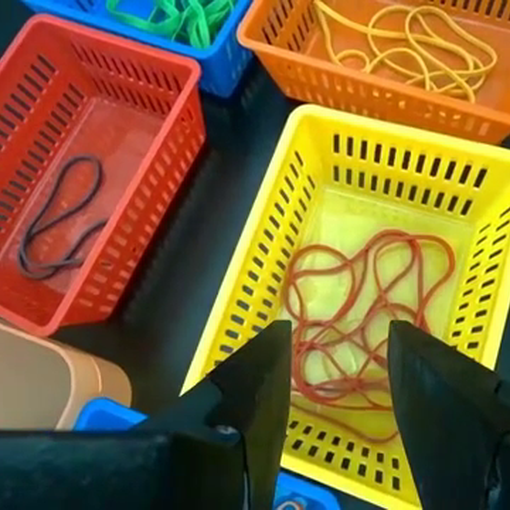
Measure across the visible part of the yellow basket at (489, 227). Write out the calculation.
Actual size: about 15.2 cm
Edges: (299, 473), (433, 133)
Apparent size = sqrt((433 - 299)^2 + (473 - 133)^2) = 365 px
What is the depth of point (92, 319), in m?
0.24
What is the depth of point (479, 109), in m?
0.20
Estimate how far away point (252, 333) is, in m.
0.23
